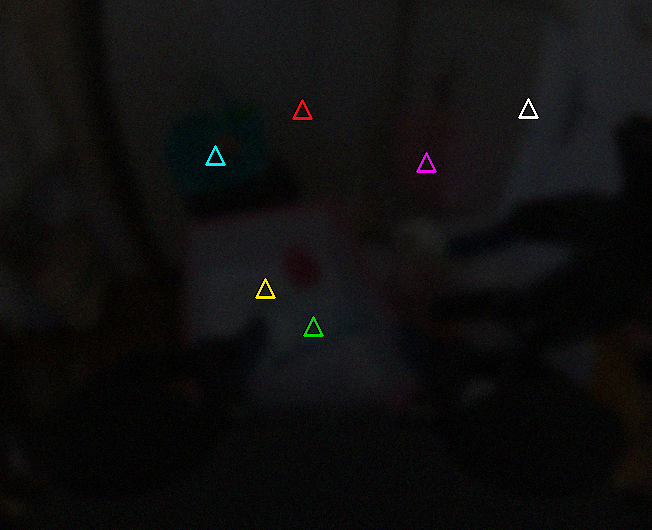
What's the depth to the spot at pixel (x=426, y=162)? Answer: Roughly 37.8 inches from the viewpoint.
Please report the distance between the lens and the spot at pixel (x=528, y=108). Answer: It's about 23.1 inches away.
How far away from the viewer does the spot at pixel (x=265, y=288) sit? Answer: Close to 16.5 inches.
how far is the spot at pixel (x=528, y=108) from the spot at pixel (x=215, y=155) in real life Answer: I get 33.6 inches.
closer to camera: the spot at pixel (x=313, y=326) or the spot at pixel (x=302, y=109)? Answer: I'd say the spot at pixel (x=313, y=326).
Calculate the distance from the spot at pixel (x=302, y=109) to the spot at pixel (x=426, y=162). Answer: roughly 19.2 inches
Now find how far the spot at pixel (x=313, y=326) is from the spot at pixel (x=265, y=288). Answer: About 3.5 inches, straight-line.
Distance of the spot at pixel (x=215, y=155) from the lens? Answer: It's roughly 31.0 inches from the lens.
